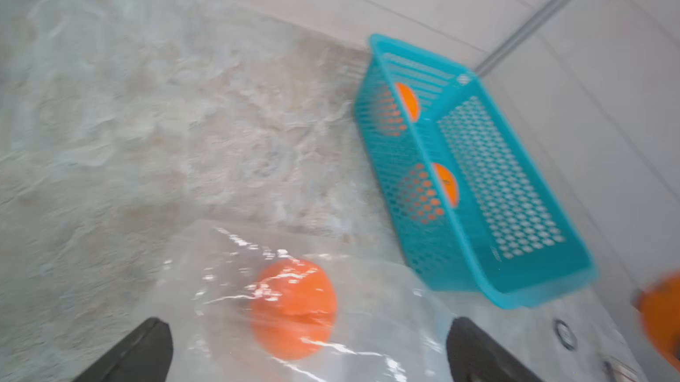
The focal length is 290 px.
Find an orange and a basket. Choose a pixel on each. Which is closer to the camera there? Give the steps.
Orange: pixel (295, 305), depth ≈ 23.4 cm
Basket: pixel (486, 232), depth ≈ 48.1 cm
Compare the depths: 23.4 < 48.1
Closer to the camera: orange
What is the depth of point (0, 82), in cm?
25.8
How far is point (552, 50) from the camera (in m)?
0.671
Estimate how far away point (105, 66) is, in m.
0.314
